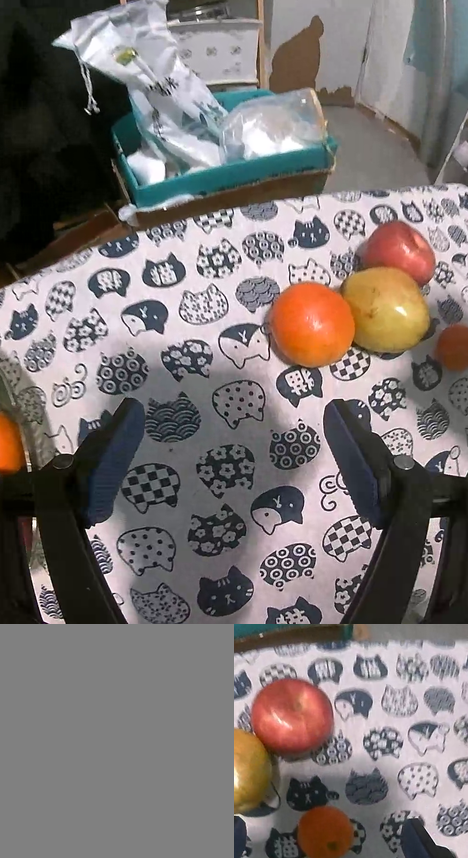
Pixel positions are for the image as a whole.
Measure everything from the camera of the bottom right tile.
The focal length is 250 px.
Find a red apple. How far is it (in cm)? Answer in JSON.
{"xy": [293, 714], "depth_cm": 19.5}
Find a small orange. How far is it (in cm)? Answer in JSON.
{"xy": [326, 834], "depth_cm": 18.1}
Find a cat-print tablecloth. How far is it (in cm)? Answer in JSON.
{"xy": [454, 739], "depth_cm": 23.9}
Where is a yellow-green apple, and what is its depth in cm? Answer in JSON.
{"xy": [234, 770], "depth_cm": 17.5}
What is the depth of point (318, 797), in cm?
22.9
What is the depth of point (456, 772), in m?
0.227
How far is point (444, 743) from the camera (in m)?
0.240
